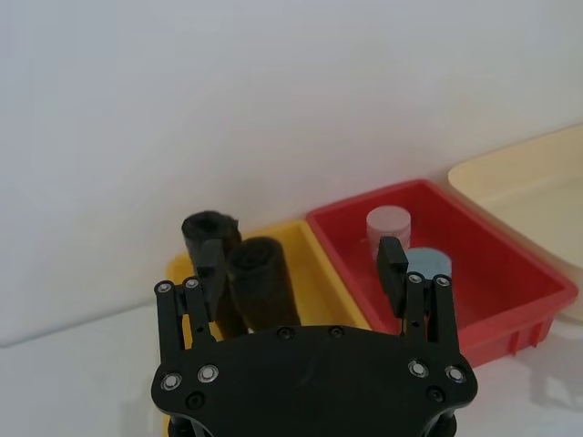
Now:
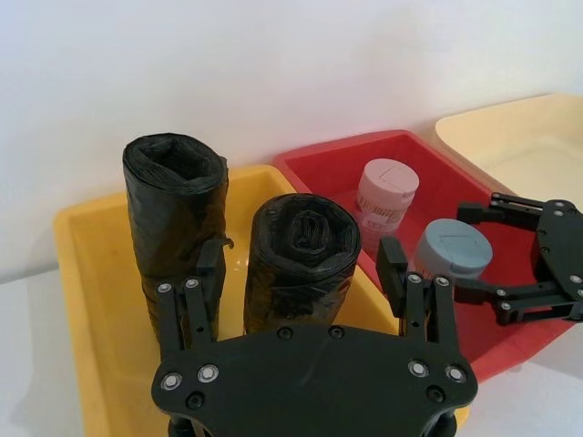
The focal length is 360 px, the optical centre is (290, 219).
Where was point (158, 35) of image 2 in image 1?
[211, 154]
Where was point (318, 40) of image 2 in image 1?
[317, 133]
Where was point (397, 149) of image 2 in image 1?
[418, 196]
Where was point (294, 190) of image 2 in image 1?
[316, 237]
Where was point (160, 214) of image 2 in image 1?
[197, 254]
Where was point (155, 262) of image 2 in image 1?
hidden
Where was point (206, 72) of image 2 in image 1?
[243, 168]
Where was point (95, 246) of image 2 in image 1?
hidden
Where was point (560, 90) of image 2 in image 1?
out of view
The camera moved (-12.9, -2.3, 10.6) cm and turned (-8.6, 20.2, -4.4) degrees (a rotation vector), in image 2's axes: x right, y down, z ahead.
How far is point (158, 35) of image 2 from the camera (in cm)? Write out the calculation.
In image 1: (211, 154)
Lens distortion: small
Corrected for the turn = (211, 154) rotated by (8.6, -20.2, 4.4) degrees = (61, 67)
Parallax in x = 61 - 158 = -97 px
Pixels from centre = 61 - 290 = -229 px
Depth = (focal length * move right - pixels from centre * move ahead) / parallax = (360 * (-12.9) - (-229) * 10.6) / (-97) = (-4644 - (-2427.4)) / (-97) = -2216.6 / (-97) = 22.9 cm
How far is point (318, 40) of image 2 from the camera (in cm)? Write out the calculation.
In image 1: (317, 133)
Lens distortion: small
Corrected for the turn = (317, 133) rotated by (8.6, -20.2, 4.4) degrees = (195, 66)
Parallax in x = 195 - 318 = -123 px
Pixels from centre = 195 - 290 = -95 px
Depth = (focal length * move right - pixels from centre * move ahead) / parallax = (360 * (-12.9) - (-95) * 10.6) / (-123) = (-4644 - (-1007)) / (-123) = -3637 / (-123) = 29.6 cm
